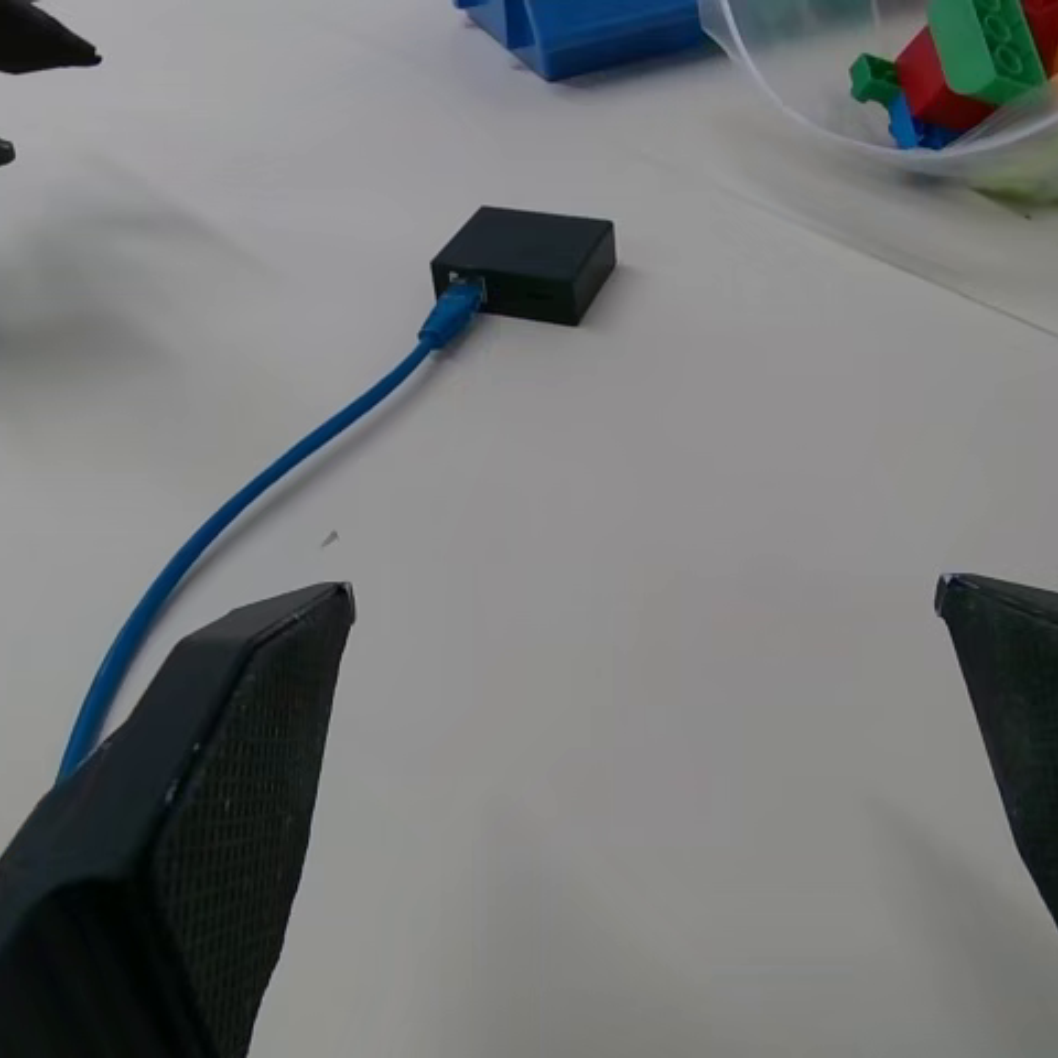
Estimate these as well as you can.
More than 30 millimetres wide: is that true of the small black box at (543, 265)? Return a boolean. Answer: true
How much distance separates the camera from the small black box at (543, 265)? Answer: 290 millimetres
